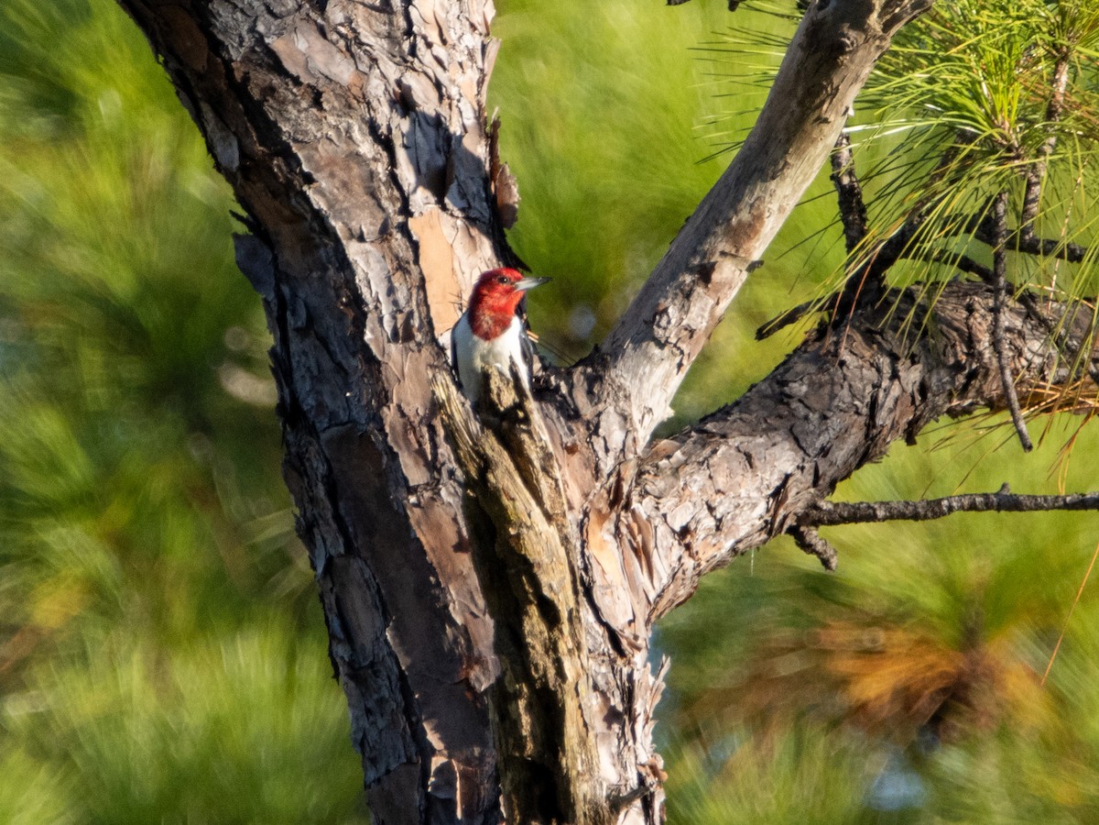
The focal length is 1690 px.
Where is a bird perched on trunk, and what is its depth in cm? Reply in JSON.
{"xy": [494, 330], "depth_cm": 131.9}
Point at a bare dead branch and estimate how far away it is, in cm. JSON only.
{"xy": [999, 319], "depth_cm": 135.1}
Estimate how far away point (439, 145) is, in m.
1.283
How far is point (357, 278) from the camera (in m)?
1.236
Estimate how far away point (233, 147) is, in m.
1.250
